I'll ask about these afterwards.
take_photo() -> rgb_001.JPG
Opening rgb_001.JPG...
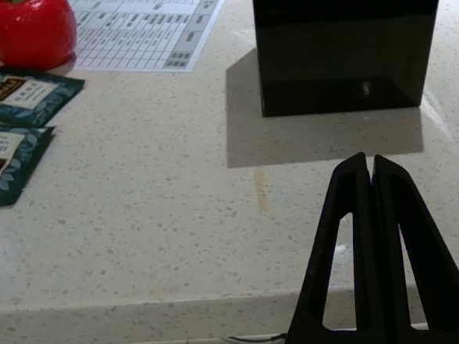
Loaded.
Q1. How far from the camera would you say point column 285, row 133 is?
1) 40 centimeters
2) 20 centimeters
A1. 1

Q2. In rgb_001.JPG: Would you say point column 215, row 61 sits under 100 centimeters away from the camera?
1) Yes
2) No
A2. 1

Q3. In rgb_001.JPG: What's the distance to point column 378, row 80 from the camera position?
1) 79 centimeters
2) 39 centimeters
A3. 2

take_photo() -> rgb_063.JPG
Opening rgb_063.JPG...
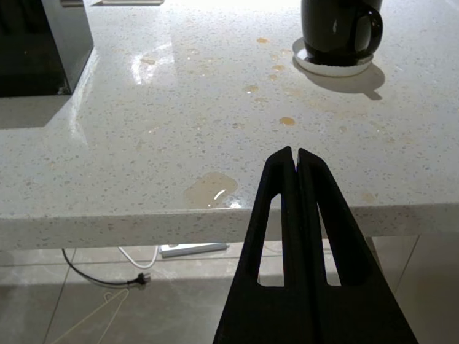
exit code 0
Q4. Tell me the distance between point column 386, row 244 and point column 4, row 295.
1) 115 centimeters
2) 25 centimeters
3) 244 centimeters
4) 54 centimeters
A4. 1

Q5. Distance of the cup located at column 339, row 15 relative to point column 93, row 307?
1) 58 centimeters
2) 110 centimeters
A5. 2

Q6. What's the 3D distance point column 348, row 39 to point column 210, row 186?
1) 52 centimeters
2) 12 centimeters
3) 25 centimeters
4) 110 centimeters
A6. 3

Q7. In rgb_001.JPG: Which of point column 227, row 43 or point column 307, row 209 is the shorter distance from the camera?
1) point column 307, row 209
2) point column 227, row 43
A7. 1

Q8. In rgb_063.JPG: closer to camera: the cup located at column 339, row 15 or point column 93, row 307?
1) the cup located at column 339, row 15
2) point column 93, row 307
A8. 1

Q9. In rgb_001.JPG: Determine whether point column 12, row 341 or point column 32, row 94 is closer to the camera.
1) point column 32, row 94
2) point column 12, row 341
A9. 2

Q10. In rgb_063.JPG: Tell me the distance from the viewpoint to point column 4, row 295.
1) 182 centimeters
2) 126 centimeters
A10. 2

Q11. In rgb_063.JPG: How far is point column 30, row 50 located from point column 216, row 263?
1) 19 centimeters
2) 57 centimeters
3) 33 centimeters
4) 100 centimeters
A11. 4

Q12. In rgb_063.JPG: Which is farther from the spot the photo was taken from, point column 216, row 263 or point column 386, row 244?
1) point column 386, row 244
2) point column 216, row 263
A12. 2

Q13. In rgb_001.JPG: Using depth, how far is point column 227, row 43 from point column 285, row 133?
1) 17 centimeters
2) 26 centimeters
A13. 1

